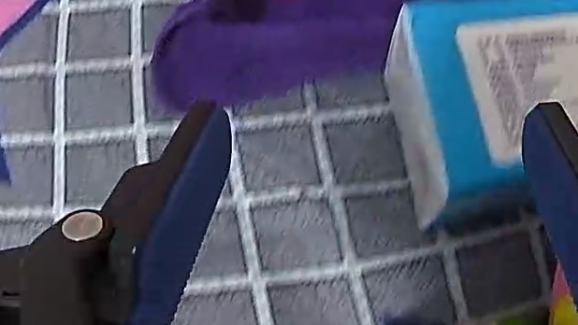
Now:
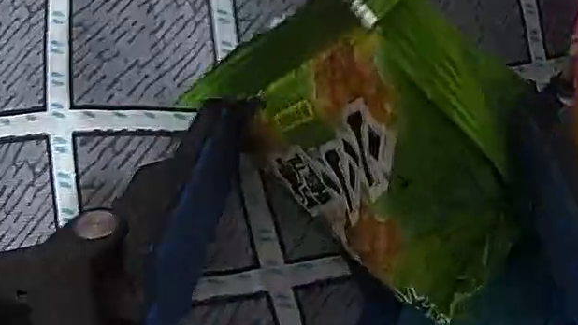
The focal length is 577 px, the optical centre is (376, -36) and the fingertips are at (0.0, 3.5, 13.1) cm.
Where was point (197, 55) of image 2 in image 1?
[348, 321]
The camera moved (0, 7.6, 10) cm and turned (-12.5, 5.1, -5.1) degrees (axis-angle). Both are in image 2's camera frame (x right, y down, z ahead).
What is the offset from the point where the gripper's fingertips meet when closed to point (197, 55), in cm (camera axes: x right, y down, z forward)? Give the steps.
Match in image 1: (348, 321)
Lens distortion: too large to triangulate
Depth ≈ 12.9 cm
Right of the camera ≈ -4.2 cm
Down from the camera ≈ 2.1 cm
Offset = (right, down, depth) − fingertips = (-4.2, 2.1, 12.9) − (0.0, 3.5, 13.1) = (-4.2, -1.4, -0.2) cm
Between the fingers? maybe
